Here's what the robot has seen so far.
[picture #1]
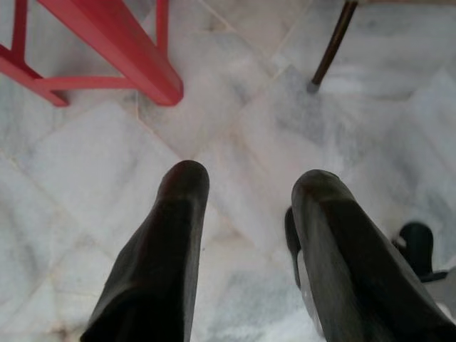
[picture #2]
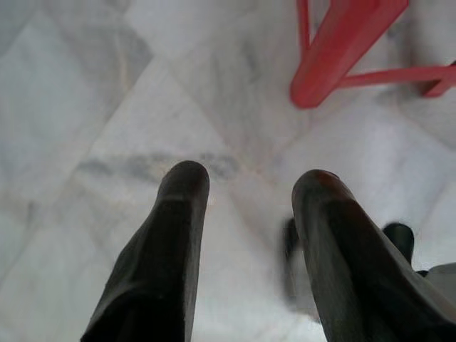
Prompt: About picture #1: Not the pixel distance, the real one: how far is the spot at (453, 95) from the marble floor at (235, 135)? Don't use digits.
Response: nineteen inches

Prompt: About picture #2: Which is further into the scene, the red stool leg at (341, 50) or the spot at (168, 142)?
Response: the spot at (168, 142)

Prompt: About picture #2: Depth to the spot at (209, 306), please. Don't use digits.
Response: twenty-five inches

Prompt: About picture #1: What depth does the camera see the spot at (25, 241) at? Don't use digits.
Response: twenty-eight inches

